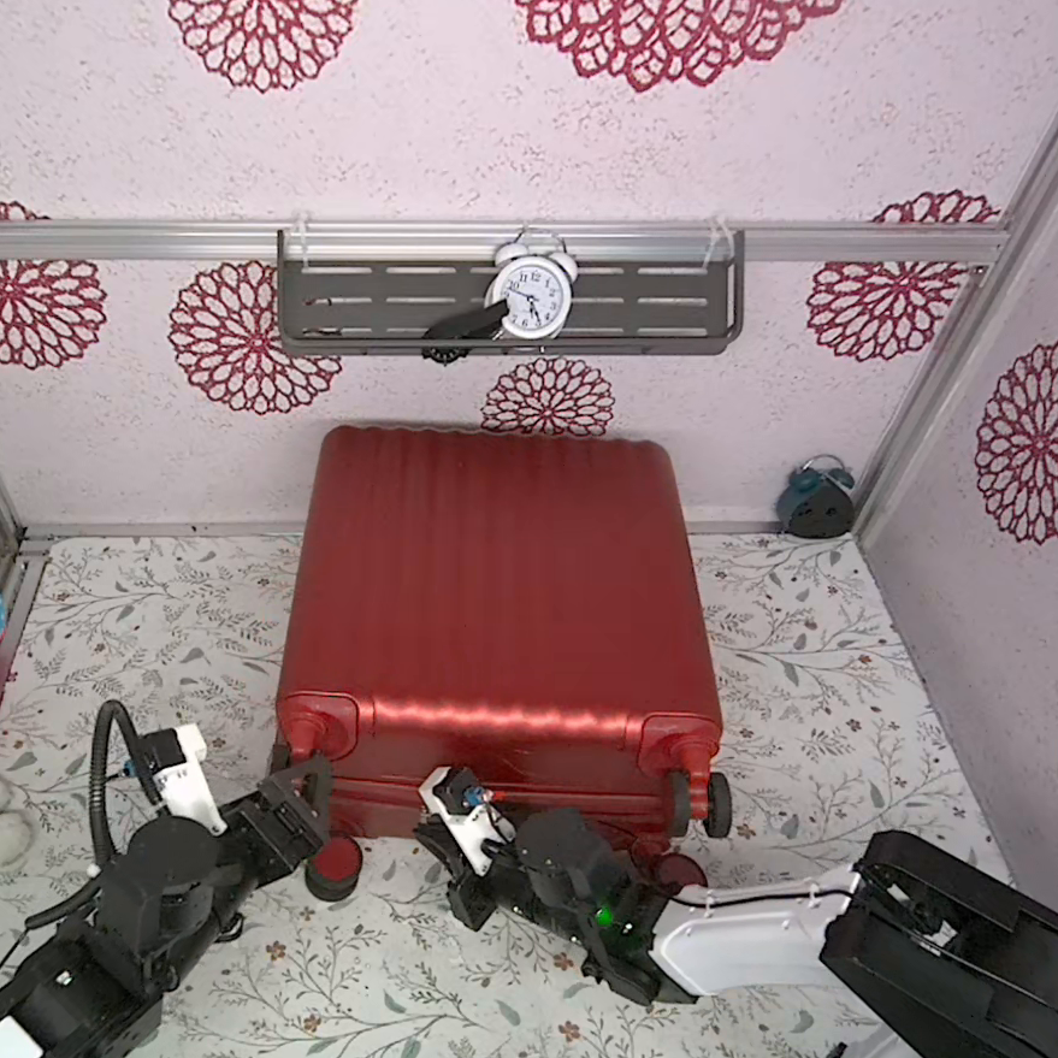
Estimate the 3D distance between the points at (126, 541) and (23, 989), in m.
0.764
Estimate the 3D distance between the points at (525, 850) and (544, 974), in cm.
24.5
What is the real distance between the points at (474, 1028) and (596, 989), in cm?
12.3
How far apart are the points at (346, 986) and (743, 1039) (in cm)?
37.0
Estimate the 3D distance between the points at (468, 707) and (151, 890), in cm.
32.1
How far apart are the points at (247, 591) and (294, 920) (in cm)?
44.5
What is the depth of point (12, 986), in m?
0.558
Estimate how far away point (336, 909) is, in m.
0.904
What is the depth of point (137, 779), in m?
0.660
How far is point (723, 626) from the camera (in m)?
1.135
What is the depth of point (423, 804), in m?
0.772
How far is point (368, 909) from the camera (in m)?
0.904
